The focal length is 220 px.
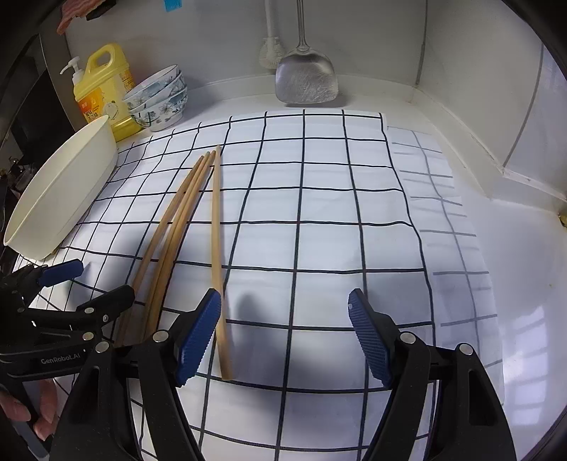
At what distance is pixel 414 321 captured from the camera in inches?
4.55

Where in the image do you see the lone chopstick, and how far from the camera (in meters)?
(216, 248), 0.158 meters

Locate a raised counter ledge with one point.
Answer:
(460, 124)

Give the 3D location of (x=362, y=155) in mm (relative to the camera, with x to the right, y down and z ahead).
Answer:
(81, -91, 206)

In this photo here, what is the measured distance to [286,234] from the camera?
0.161m

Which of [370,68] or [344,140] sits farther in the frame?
[370,68]

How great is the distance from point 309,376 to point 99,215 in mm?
284

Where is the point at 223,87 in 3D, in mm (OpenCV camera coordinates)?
(-116, -294, 326)

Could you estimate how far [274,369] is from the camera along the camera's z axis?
112 mm

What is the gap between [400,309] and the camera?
0.122 metres

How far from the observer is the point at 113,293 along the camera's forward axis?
116mm

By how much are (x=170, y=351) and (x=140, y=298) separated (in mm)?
102

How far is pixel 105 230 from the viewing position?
0.605ft

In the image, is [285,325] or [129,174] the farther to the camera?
[129,174]

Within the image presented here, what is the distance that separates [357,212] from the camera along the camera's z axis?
16.6 cm

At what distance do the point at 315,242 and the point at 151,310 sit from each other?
131mm

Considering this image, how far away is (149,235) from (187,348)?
143mm

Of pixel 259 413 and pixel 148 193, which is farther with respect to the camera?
pixel 148 193

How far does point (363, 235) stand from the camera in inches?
6.03
